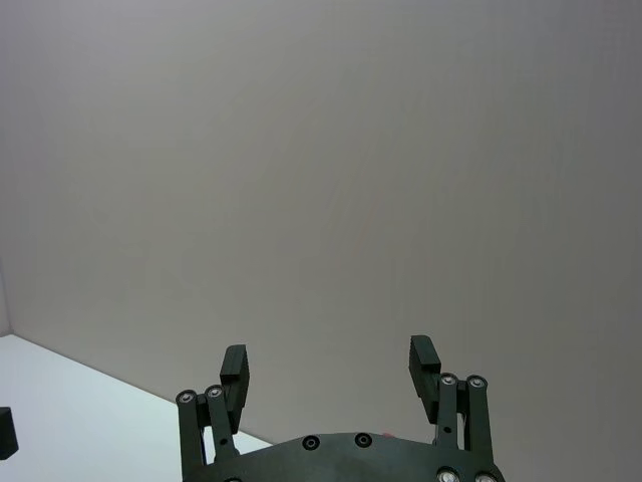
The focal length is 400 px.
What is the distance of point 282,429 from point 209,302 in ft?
0.545

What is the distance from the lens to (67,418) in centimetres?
49.4

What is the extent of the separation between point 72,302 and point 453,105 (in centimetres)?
60.7

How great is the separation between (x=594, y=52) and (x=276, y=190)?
0.878ft

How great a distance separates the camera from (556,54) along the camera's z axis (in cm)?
25.7

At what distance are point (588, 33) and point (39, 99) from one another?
2.122 ft

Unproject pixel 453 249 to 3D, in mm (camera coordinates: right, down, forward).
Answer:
(107, 6, 313)

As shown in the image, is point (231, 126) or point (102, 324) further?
point (102, 324)

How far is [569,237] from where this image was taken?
0.890 feet

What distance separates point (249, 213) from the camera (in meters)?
0.412

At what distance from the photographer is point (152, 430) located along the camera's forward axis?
0.474 metres

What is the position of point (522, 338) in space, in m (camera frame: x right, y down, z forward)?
(0.155, 0.074, 0.298)

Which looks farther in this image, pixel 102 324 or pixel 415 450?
pixel 102 324

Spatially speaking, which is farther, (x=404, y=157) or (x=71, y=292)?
(x=71, y=292)

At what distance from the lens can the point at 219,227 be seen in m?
0.436

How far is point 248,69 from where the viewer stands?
1.248ft

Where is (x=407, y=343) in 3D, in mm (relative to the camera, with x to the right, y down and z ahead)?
(78, 90, 347)

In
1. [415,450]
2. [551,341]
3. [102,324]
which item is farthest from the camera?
[102,324]

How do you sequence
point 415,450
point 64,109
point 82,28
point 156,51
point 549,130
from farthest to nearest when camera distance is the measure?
point 64,109 > point 82,28 > point 156,51 > point 549,130 > point 415,450

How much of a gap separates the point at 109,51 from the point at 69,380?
1.505 feet

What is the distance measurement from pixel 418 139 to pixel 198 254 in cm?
28.2

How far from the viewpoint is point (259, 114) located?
0.384 m

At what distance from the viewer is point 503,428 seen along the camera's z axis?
0.318 m
